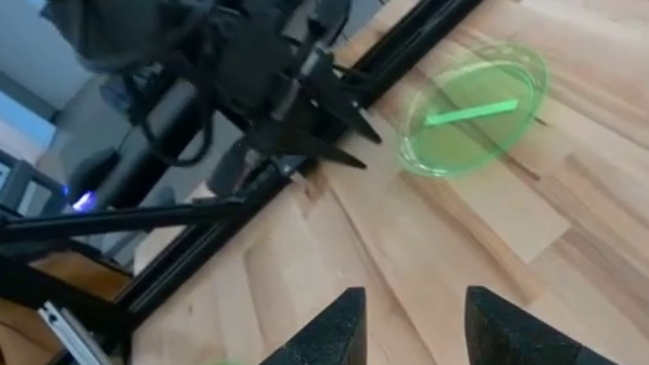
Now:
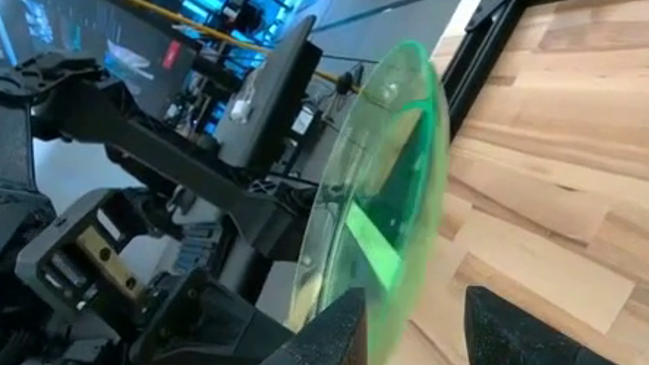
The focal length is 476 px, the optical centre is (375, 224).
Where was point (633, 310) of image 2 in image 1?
[560, 247]
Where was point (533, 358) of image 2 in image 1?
on the gripper
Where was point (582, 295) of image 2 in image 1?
[517, 223]
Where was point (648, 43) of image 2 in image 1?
out of view
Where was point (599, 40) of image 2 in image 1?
out of view
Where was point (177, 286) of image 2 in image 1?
moved
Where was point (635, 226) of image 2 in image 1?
[589, 173]
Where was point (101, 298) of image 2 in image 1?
moved
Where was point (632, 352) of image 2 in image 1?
[544, 284]
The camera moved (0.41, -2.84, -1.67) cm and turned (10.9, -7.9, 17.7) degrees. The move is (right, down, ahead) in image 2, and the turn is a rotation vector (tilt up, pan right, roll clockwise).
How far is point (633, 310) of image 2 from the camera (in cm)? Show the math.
Same point in image 1: (560, 247)
Lens distortion: small
With the camera's turn undone = (560, 247) rotated by (-10.9, 7.9, -17.7) degrees = (656, 269)
Disparity in y = 269 - 310 = -41 px
Pixels from centre = 269 - 224 = 45 px
Depth = (focal length · move down - pixels from centre · move ahead) / disparity = (476 · (-2.84) - 45 · (-1.67)) / (-41) = (-1351.84 - (-75.15)) / (-41) = -1276.69 / (-41) = 31.1 cm
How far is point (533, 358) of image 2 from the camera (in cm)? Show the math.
Same point in image 1: it moves with the camera, so can't triangulate
Estimated depth ≈ 7.1 cm
